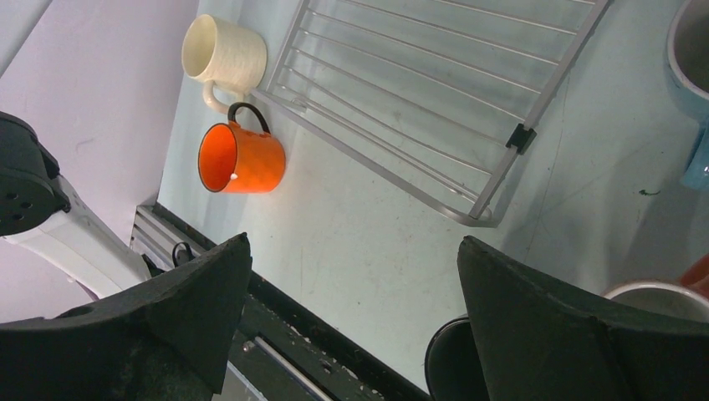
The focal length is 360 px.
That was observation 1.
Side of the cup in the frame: left.
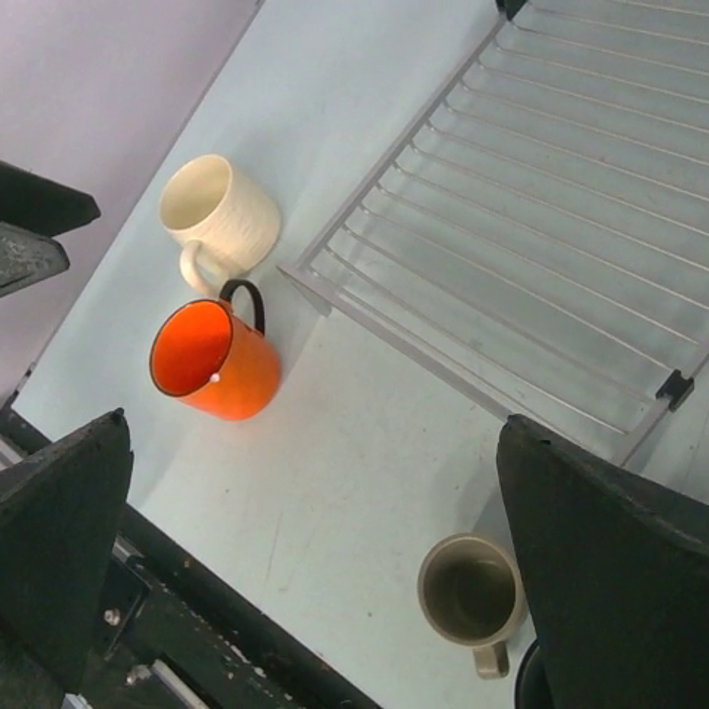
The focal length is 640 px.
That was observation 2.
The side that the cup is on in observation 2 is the left.
